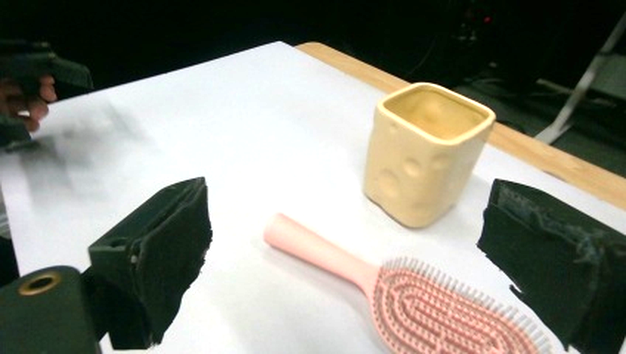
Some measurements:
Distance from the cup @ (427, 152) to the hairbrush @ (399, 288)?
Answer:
About 0.110 meters
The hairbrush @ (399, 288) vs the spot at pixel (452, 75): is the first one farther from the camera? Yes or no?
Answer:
No
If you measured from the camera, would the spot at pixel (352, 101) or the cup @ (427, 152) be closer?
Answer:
The cup @ (427, 152)
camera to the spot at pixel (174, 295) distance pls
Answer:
About 0.071 meters
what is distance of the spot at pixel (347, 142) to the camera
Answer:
About 0.427 meters
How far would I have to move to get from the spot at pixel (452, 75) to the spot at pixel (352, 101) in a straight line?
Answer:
About 1.589 meters
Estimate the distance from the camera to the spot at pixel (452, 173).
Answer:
About 0.271 meters
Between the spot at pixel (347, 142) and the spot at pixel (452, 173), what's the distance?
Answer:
About 0.177 meters
